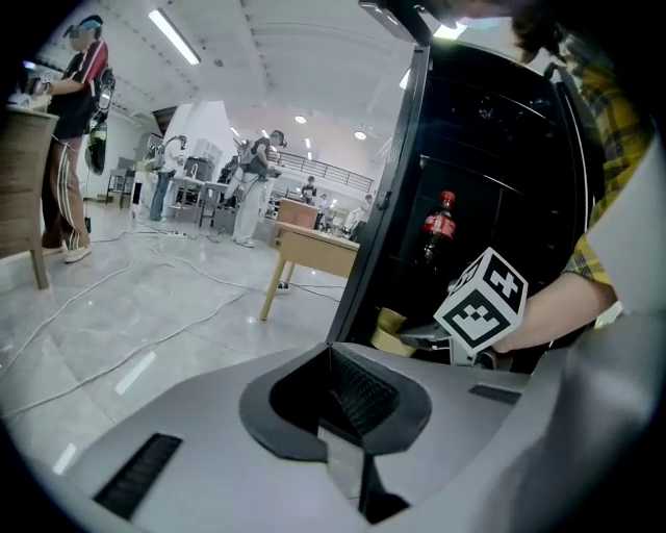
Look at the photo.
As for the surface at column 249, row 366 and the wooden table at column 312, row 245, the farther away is the wooden table at column 312, row 245.
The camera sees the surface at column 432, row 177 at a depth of 263 mm.
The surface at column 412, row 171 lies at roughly 224 mm from the camera.
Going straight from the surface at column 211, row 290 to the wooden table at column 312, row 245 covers 648 mm.
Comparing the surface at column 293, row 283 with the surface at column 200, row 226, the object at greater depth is the surface at column 200, row 226.
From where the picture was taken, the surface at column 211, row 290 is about 742 mm away.
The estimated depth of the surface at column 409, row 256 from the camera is 293 mm.
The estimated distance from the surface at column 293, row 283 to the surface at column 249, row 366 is 1176 mm.
